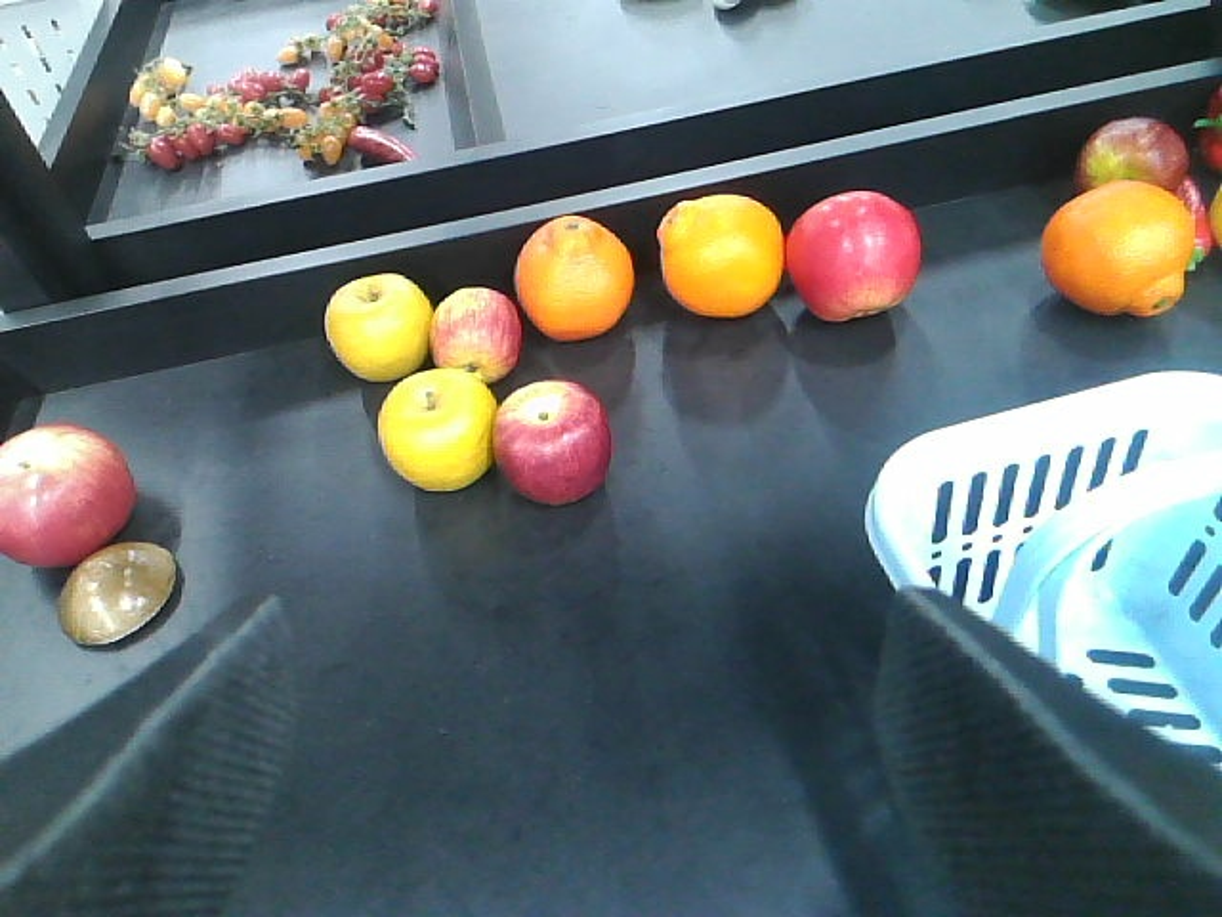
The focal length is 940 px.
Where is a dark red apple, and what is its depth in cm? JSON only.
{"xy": [854, 243], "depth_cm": 65.1}
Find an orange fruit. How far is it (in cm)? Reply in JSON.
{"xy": [1117, 247], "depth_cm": 62.2}
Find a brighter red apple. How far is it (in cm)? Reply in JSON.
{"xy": [554, 428], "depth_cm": 58.7}
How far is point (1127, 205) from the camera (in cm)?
62.8
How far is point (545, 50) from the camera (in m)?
1.080
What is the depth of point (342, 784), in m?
0.508
